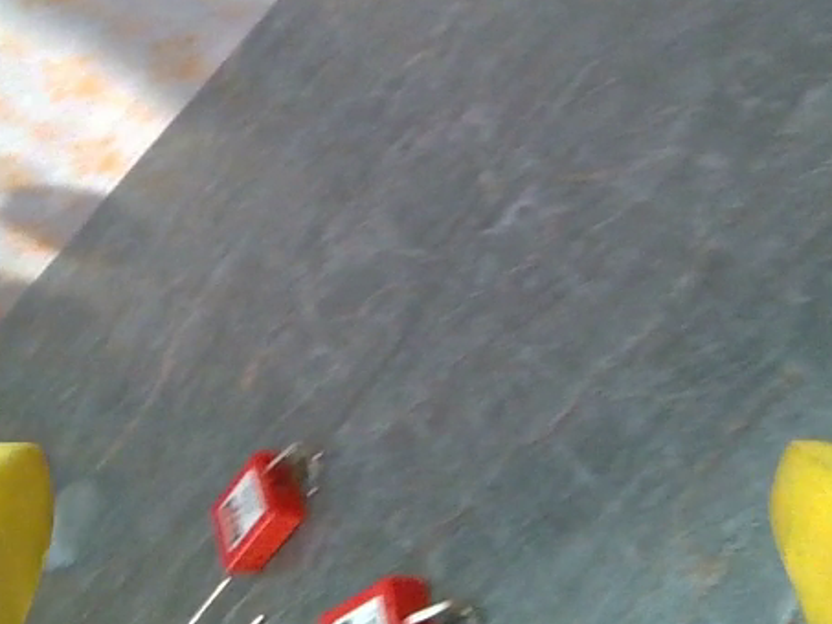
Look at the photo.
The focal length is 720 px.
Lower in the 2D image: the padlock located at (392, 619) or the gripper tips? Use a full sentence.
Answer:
In the 2D image, the padlock located at (392, 619) appears lower than the gripper tips.
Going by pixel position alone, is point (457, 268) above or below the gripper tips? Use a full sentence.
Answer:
Point (457, 268) appears above the gripper tips in the frame.
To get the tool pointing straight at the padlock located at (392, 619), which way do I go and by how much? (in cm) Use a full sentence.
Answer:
The lateral and vertical move bringing the gripper in line with the padlock located at (392, 619) is 0.7 centimeters to the left and 18.3 centimeters down.
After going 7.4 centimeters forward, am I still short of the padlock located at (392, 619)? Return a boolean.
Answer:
true
